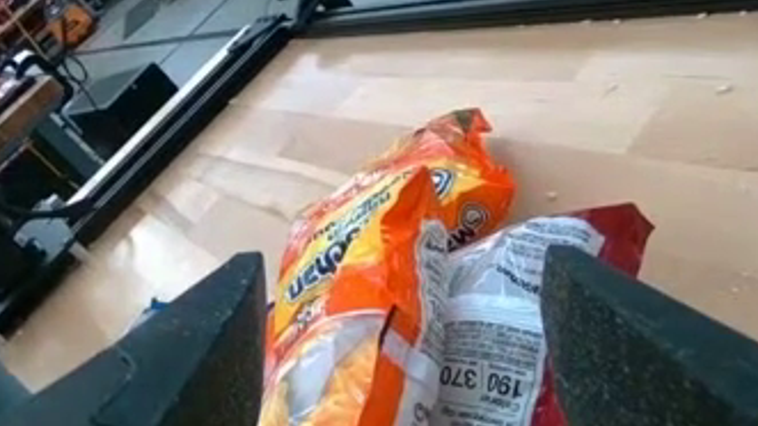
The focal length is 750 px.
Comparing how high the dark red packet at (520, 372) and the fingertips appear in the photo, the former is lower.
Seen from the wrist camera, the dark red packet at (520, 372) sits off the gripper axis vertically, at 0.079 m down.
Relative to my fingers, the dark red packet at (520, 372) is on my right.
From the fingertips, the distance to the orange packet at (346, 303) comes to 0.145 m.
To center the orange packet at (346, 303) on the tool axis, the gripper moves 0.006 m left and 0.077 m down.
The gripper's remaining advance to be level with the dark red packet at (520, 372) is 0.088 m.
